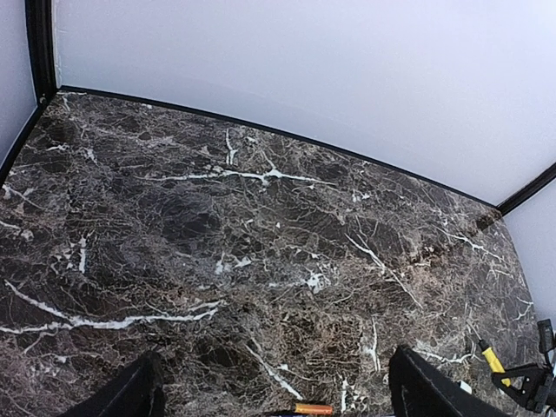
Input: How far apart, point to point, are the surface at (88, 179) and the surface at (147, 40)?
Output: 0.209 m
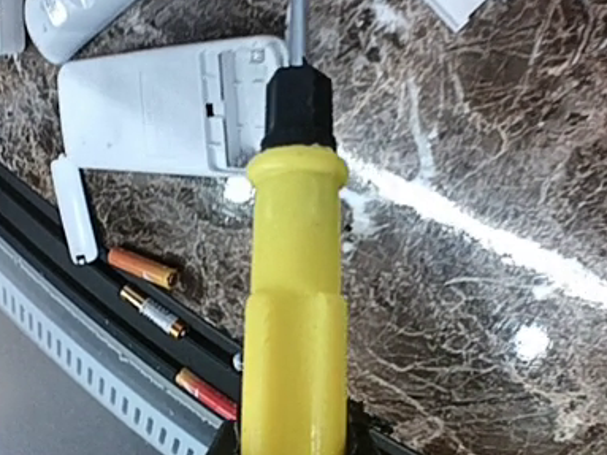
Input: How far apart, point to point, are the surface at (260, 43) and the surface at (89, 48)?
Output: 0.114 m
